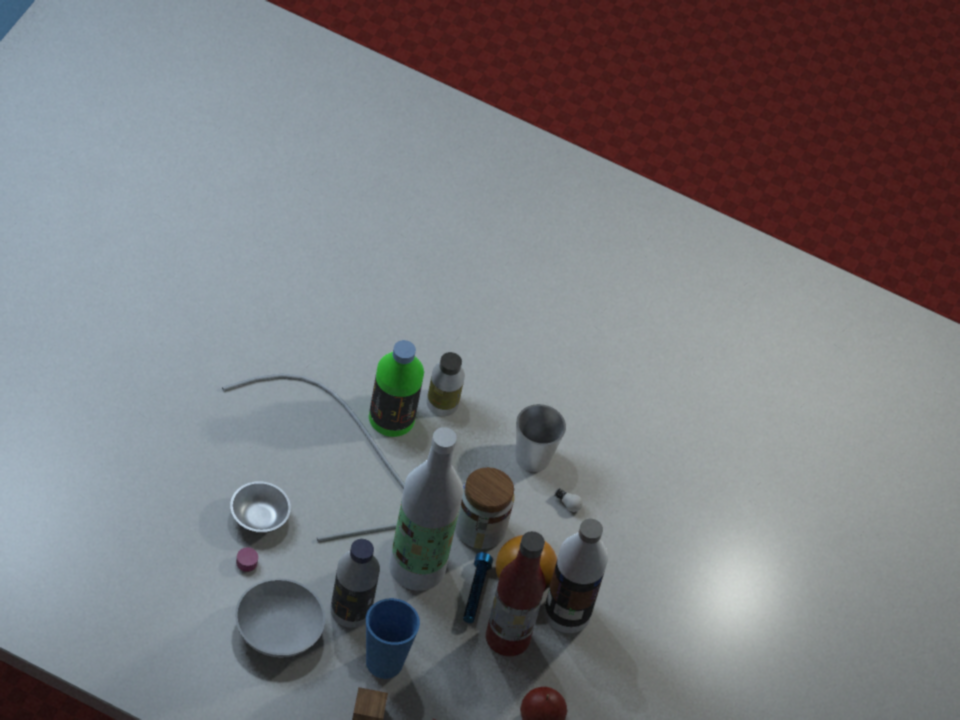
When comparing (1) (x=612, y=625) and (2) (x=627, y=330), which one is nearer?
(1) (x=612, y=625)

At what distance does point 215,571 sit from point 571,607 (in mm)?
471

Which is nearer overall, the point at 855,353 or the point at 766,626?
the point at 766,626

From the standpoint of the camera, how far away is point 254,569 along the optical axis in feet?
13.86

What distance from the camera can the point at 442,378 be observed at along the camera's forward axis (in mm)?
4353

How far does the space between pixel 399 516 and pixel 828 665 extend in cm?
61.0

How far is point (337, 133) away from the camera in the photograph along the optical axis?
4.69 m

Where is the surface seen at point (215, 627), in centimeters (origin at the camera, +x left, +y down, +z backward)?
(34.4, 34.8, -416.3)

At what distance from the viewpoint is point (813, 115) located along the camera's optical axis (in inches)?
239.09

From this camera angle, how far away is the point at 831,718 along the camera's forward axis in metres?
4.20

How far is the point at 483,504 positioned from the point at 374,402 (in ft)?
0.79

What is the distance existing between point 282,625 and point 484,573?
28.1cm

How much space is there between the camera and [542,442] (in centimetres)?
439.2

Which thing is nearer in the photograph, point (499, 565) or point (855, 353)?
point (499, 565)

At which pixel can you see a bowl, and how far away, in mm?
(260, 507), 4278 mm

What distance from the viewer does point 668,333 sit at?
4.55 m

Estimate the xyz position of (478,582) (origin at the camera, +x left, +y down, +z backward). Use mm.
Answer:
(2, 294, -4235)

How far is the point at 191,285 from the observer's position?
448.9 centimetres
